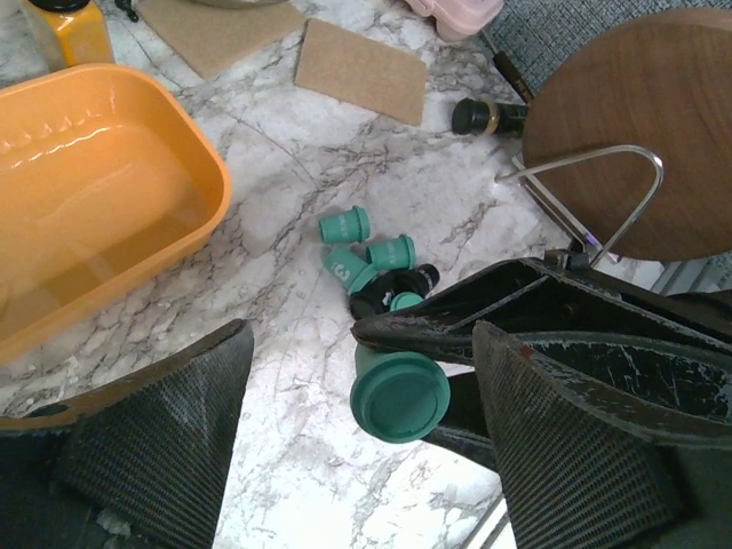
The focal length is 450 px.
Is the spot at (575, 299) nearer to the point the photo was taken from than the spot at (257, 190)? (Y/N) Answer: Y
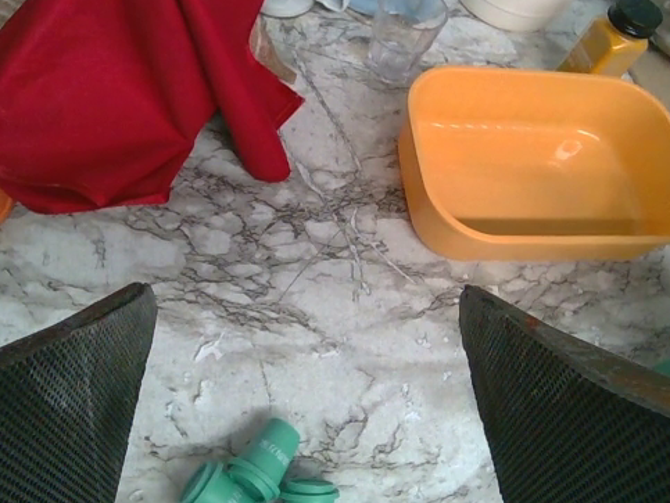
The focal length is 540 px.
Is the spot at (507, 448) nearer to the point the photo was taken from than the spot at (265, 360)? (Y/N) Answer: Y
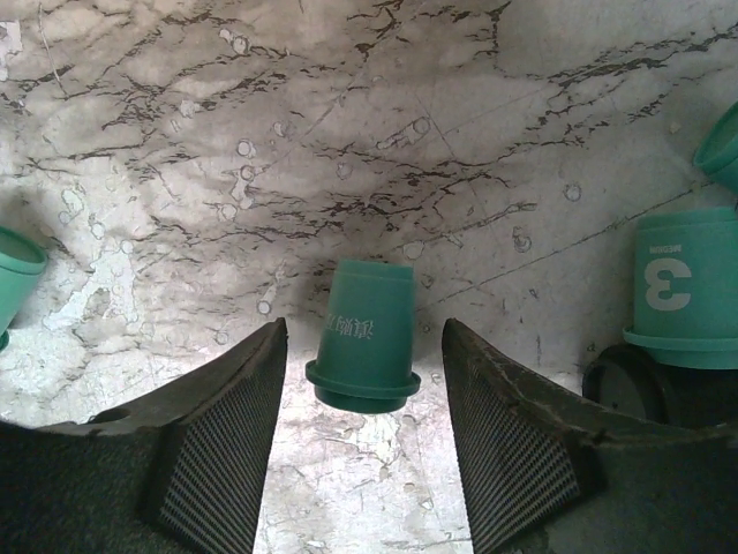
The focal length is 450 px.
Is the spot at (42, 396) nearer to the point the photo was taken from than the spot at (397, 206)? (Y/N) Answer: N
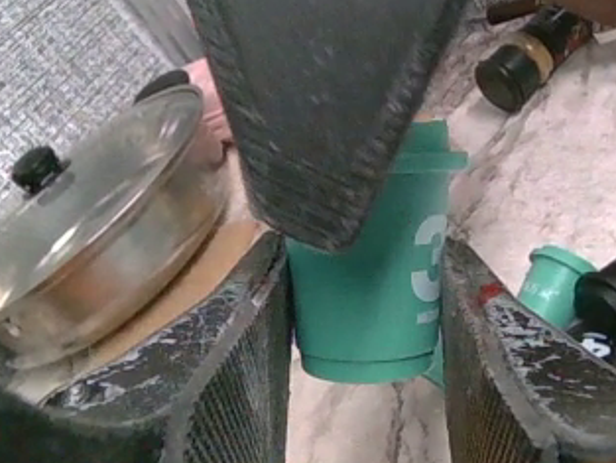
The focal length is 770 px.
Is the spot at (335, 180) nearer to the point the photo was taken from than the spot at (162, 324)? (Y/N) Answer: Y
